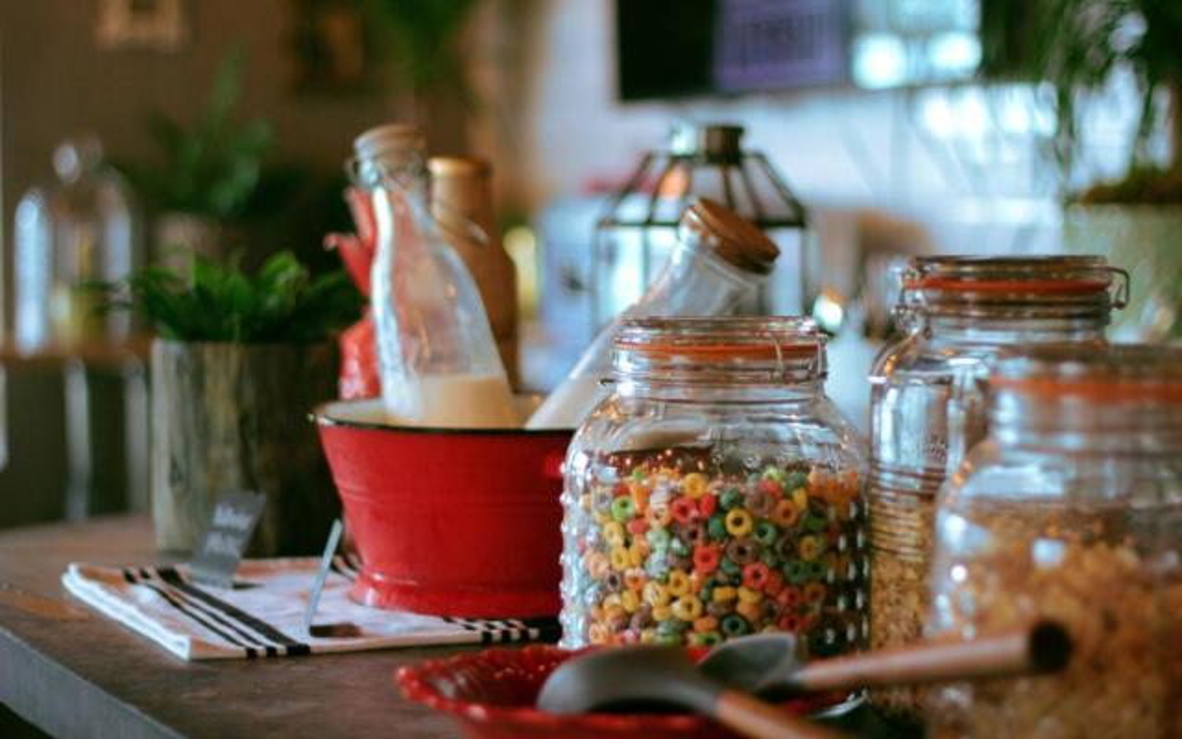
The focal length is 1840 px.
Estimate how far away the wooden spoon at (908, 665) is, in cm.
70.9
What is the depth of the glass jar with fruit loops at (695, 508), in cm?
93.8
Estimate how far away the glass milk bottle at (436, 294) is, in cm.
129.8
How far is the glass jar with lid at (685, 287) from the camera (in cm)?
113.7
